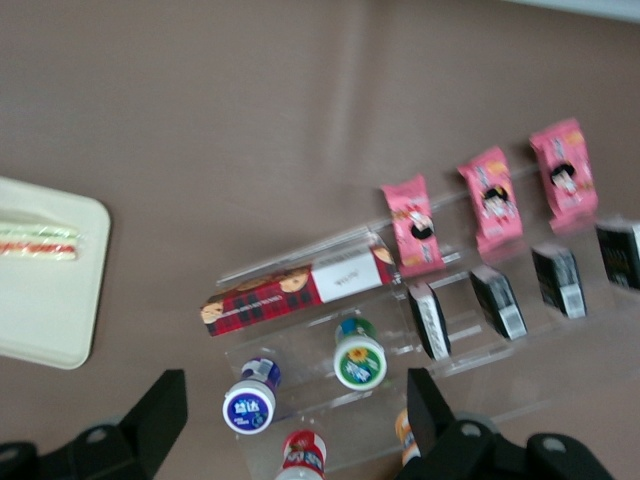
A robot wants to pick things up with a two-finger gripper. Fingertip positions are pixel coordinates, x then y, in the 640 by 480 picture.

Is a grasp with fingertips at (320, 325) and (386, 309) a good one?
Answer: No

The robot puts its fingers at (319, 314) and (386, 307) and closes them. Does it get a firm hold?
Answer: No

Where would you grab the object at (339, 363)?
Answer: [[325, 357], [391, 349]]

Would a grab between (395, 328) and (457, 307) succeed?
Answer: Yes

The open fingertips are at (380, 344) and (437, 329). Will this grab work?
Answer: No

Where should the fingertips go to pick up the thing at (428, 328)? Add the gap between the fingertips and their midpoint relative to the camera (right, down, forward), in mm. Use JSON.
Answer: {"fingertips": [[405, 325], [448, 313]], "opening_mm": 52, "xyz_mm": [120, 93, 452]}

